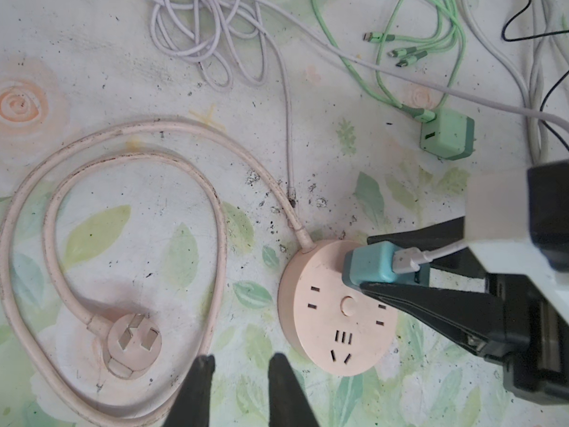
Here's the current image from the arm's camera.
**Question:** How far away from the viewer does the small teal charger plug at pixel (369, 268) sit? Measure in centimeters. Format: JSON
**Answer:** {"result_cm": 21.7}

**Question:** What is the lateral distance, with direction, from the gripper tips to the small teal charger plug at pixel (369, 268)? Measure in centimeters. Format: JSON Use signs: + is right.
**Answer:** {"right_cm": 8.9}

**Question:** Tell me the sideways distance I'd have to cover to line up with the round pink socket hub. Measure in centimeters. Format: JSON Use signs: + is right.
**Answer:** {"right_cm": 7.9}

**Question:** How distant is the three-pin plug at pixel (131, 341) from the gripper fingertips? Measure in centimeters. Format: JSON
**Answer:** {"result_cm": 14.5}

**Question:** Moving forward 20 cm along where it's aimed, does the hand stay short of the round pink socket hub? Format: JSON
**Answer:** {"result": false}

